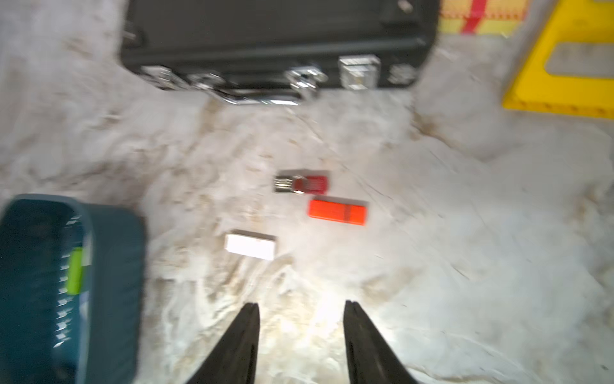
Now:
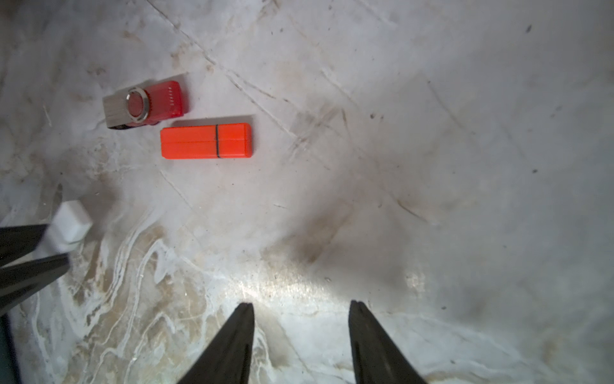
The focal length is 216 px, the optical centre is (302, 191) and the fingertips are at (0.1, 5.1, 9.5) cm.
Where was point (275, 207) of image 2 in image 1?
[374, 256]
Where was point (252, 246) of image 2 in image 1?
[355, 278]
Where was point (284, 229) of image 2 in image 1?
[379, 271]
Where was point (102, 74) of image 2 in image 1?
[269, 158]
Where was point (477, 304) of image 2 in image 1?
[497, 332]
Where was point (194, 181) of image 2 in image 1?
[321, 232]
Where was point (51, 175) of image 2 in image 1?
[214, 210]
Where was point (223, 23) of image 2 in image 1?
[356, 150]
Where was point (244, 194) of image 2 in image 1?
[355, 245]
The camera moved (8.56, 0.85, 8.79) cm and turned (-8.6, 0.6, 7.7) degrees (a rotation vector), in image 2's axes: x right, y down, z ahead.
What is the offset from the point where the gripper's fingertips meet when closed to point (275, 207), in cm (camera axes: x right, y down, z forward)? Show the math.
Match in image 1: (374, 256)
Lens distortion: small
Without the rotation = (374, 256) rotated by (8.6, -0.6, -7.7) degrees = (375, 212)
Disparity in x = 375 - 275 = 100 px
Pixels from centre = 375 - 302 = 73 px
Depth = (focal length × move right - pixels from centre × move ahead) / disparity = (216 × 8.56 - 73 × 8.79) / 100 = (1848.96 - 641.67) / 100 = 1207.29 / 100 = 12.1 cm
Right of the camera = (x - centre x) × depth / focal length = (275 - 302) × 12.1 / 216 = -1.5 cm
Down from the camera = (y - centre y) × depth / focal length = (207 - 191) × 12.1 / 216 = 0.9 cm
From the fingertips = (right, down, depth) - fingertips = (-1.5, 0.9, 12.1) - (0.1, 5.1, 9.5) = (-1.6, -4.2, 2.6) cm
If I closed now, would that point be between the fingertips? no
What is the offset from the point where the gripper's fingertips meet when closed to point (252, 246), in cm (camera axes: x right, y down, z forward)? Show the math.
Match in image 1: (355, 278)
Lens distortion: small
Without the rotation = (355, 278) rotated by (8.6, -0.6, -7.7) degrees = (359, 235)
Disparity in x = 359 - 252 = 107 px
Pixels from centre = 359 - 302 = 57 px
Depth = (focal length × move right - pixels from centre × move ahead) / disparity = (216 × 8.56 - 57 × 8.79) / 107 = (1848.96 - 501.03) / 107 = 1347.93 / 107 = 12.6 cm
Right of the camera ≈ -2.9 cm
Down from the camera ≈ 3.0 cm
From the fingertips = (right, down, depth) - fingertips = (-2.9, 3.0, 12.6) - (0.1, 5.1, 9.5) = (-3.0, -2.1, 3.1) cm
If I closed now, would that point be between the fingertips? no
